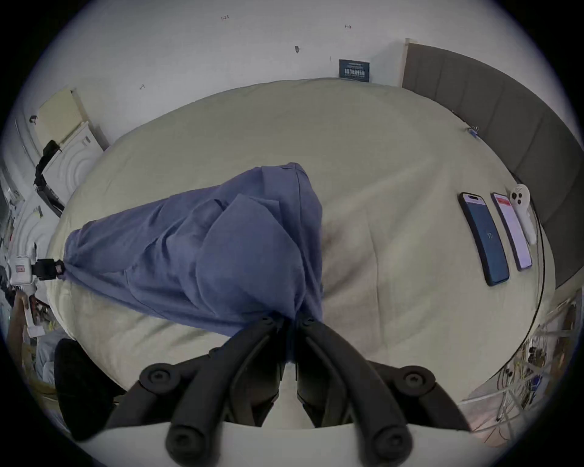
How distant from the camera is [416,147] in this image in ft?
0.786

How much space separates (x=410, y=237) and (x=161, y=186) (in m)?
0.381

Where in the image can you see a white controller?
(522, 216)

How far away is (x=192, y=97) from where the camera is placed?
709 mm

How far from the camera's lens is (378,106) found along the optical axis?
0.351 m

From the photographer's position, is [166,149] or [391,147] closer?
[391,147]

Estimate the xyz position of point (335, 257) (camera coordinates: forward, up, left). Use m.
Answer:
(0.158, -0.022, -0.041)

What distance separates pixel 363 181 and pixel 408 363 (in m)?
0.208

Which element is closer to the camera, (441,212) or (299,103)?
(441,212)

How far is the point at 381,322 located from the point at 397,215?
11.9cm

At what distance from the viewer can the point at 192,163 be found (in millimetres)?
264

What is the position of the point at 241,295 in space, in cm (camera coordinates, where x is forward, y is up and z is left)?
(10.4, -4.0, 3.2)

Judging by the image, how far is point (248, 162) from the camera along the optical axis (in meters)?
0.243

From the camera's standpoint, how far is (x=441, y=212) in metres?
0.171

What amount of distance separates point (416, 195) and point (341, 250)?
0.138 meters

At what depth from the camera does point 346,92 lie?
434mm

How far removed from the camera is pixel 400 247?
0.155 m

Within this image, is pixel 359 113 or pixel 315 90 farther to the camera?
pixel 315 90
